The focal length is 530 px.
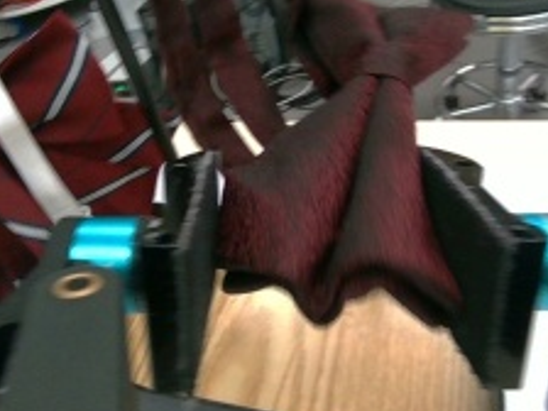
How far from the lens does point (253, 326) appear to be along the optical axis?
9.09 inches

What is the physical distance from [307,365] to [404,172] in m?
0.135

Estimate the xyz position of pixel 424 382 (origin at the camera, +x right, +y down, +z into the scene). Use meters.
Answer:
(0.055, 0.064, 0.199)

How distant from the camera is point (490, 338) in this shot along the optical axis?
76 millimetres

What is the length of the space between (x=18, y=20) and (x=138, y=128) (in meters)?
2.667

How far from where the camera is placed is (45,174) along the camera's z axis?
218 millimetres

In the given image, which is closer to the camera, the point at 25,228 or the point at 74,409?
the point at 74,409

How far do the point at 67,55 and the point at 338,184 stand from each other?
159mm

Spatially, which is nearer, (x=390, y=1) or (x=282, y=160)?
(x=282, y=160)

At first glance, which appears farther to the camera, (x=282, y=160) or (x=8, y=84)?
(x=8, y=84)

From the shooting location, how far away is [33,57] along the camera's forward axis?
0.207 metres

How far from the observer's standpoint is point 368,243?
89 mm

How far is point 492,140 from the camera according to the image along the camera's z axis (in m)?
0.330

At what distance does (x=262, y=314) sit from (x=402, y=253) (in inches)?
6.10

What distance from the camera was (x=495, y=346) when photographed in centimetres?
7.6

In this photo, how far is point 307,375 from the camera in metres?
0.210

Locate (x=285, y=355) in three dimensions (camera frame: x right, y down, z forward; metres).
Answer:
(0.004, 0.060, 0.218)

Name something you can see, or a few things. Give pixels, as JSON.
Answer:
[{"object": "dark red patterned tie", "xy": [343, 184]}]
